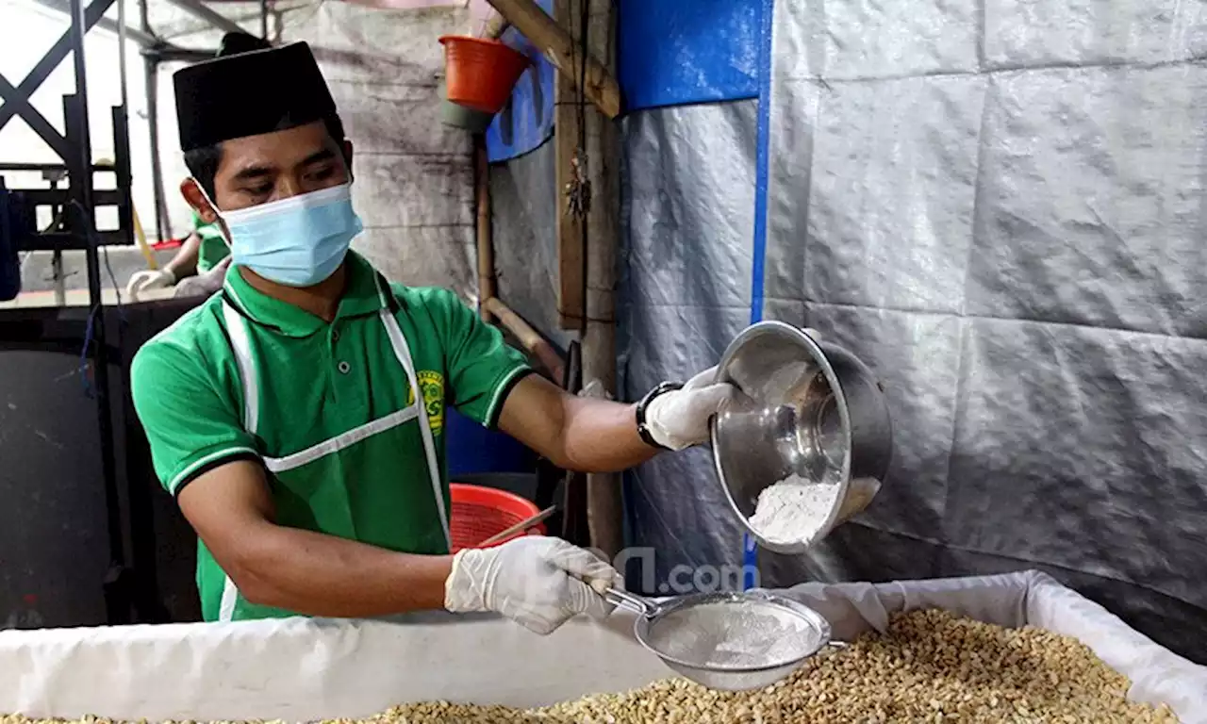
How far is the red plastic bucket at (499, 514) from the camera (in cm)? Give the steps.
Edges: (450, 510), (540, 510)
Real span: about 30.8 cm
Span in the image = 540 - 450 = 90 px
Focal length: about 920 px
Distance from the camera = focal length * real span / span in the image = 920 * 30.8 / 90 = 314.8 cm
